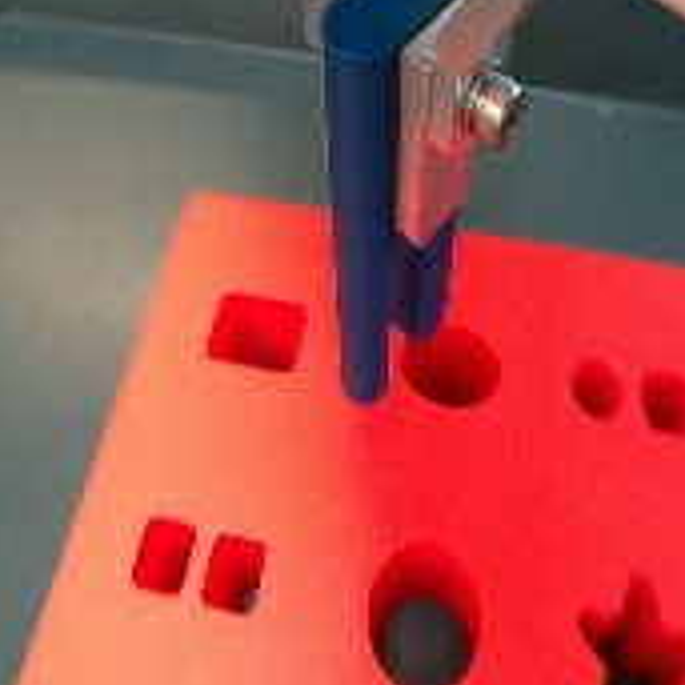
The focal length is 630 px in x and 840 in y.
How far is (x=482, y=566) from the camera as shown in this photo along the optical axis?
0.665 ft

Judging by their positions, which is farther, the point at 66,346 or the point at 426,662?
the point at 66,346

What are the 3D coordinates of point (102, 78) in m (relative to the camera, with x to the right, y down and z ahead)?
(-0.150, -0.125, 0.388)

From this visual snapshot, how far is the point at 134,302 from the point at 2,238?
8.8cm

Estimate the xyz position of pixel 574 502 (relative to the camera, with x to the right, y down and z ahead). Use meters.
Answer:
(0.078, 0.040, 0.208)

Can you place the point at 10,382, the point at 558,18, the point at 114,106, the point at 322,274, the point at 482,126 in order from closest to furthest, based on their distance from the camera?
the point at 482,126 < the point at 322,274 < the point at 10,382 < the point at 558,18 < the point at 114,106

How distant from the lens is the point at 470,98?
4.35 inches

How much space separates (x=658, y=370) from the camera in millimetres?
225

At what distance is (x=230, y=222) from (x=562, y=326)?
0.140 meters

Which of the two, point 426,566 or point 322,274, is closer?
point 426,566

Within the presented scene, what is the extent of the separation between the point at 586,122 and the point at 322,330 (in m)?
0.198

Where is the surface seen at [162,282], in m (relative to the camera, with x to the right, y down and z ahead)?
(-0.074, -0.019, 0.258)

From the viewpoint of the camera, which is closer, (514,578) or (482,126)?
(482,126)

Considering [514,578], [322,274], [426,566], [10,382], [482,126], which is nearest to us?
[482,126]

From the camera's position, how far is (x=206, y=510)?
21.8cm

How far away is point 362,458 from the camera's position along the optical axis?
0.221m

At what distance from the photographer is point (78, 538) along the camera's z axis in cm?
21.8

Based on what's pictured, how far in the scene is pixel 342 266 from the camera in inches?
5.99

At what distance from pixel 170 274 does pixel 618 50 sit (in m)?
0.253

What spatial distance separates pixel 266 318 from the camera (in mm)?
261

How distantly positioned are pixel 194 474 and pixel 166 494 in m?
0.011

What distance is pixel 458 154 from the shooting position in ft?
0.399

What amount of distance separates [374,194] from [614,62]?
263 millimetres
